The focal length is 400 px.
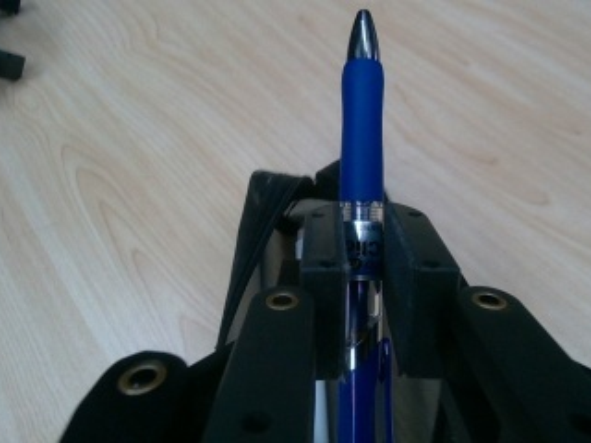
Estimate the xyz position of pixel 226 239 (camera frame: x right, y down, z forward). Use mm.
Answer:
(-45, 12, 268)

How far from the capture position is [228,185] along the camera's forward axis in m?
0.287

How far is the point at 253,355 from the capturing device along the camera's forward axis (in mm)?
60

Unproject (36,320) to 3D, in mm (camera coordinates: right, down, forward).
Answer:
(-161, 62, 260)

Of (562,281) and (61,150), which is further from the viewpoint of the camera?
(61,150)

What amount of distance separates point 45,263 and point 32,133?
0.395 ft

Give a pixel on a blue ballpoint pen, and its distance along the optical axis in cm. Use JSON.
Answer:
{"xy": [362, 130], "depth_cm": 11.7}

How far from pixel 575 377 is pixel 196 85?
0.334 meters

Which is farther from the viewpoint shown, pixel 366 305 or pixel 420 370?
pixel 366 305

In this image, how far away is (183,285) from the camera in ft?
0.845

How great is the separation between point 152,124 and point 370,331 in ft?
0.908

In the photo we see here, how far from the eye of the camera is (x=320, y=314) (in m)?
0.078

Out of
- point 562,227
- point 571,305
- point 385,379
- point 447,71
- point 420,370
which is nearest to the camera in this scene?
point 420,370

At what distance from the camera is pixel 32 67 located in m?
0.370

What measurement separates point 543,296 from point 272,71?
0.257 meters

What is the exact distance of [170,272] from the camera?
263mm

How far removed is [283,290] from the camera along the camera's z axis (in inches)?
3.03

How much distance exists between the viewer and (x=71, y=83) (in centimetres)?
35.4
